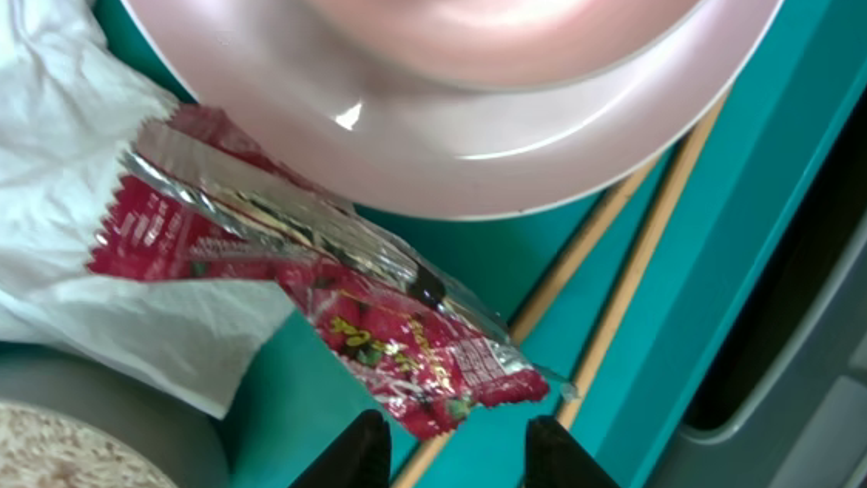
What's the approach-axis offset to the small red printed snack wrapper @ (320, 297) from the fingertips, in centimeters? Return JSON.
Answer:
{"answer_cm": 5.6}
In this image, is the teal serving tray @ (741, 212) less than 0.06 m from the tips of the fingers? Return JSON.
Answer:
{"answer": false}
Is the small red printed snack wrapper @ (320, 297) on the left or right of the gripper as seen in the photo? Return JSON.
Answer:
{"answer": "left"}
